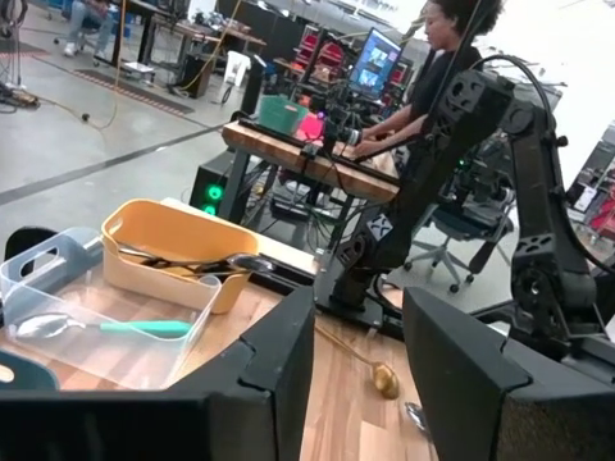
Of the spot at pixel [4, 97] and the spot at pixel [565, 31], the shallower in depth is the spot at pixel [4, 97].
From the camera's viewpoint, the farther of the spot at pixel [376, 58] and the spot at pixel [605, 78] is the spot at pixel [605, 78].
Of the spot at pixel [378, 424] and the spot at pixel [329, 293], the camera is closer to the spot at pixel [378, 424].
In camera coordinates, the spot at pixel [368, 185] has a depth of 1.64m.
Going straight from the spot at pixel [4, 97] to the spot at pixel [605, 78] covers 6.03m.
